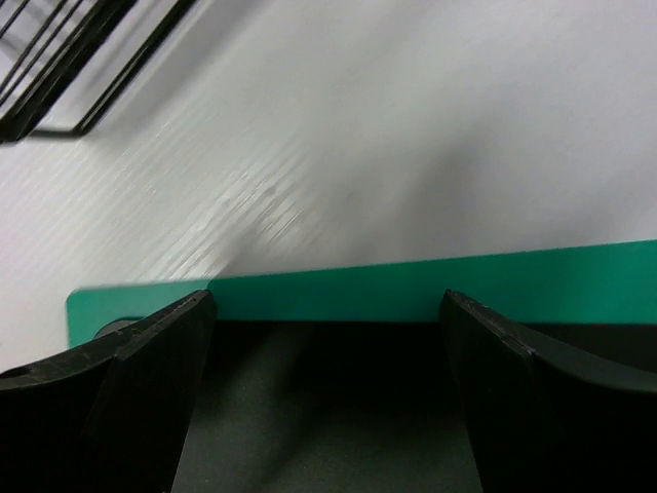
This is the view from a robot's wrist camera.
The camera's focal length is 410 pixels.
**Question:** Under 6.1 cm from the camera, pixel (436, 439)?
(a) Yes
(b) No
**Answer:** (b) No

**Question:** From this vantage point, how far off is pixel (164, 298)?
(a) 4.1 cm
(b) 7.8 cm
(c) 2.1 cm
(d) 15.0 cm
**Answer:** (d) 15.0 cm

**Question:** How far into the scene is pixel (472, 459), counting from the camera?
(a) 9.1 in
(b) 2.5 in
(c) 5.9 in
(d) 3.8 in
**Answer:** (c) 5.9 in

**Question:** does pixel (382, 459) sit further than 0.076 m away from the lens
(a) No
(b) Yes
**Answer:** (b) Yes

